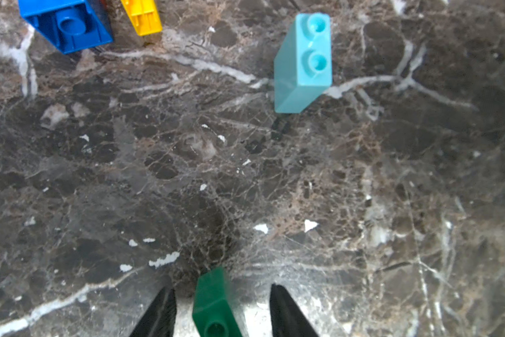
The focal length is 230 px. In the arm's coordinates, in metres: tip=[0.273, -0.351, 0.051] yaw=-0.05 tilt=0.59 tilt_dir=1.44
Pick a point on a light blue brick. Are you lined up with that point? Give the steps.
Light blue brick: pixel (304, 56)
Going straight down, the gripper lands at: (219, 295)
Error right in the image: about 0.037 m
Error up in the image: about 0.096 m
Image right, in the arm's axes = (cos(yaw), sin(yaw)) = (cos(-0.05), sin(-0.05)) = (0.999, -0.050)
Image up, in the arm's axes = (-sin(yaw), cos(yaw)) = (0.050, 0.999)
Move = error right * image right + error up * image up = 0.037 * (0.999, -0.050) + 0.096 * (0.050, 0.999) = (0.042, 0.094) m
Goal = tip + move = (0.273, -0.351) + (0.042, 0.094) = (0.315, -0.257) m
Length of the move = sqrt(0.042^2 + 0.094^2) = 0.103 m
Lined up (within 0.02 m)? 0.103 >= 0.02, so no
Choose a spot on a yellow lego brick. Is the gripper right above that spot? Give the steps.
Yellow lego brick: pixel (140, 3)
Going straight down, the gripper lands at: (219, 295)
Error right in the image: about -0.040 m
Error up in the image: about 0.134 m
Image right, in the arm's axes = (cos(yaw), sin(yaw)) = (cos(-0.05), sin(-0.05)) = (0.999, -0.050)
Image up, in the arm's axes = (-sin(yaw), cos(yaw)) = (0.050, 0.999)
Move = error right * image right + error up * image up = -0.040 * (0.999, -0.050) + 0.134 * (0.050, 0.999) = (-0.033, 0.136) m
Goal = tip + move = (0.273, -0.351) + (-0.033, 0.136) = (0.240, -0.215) m
Length of the move = sqrt((-0.033)^2 + 0.136^2) = 0.140 m
Lined up (within 0.02 m)? 0.140 >= 0.02, so no
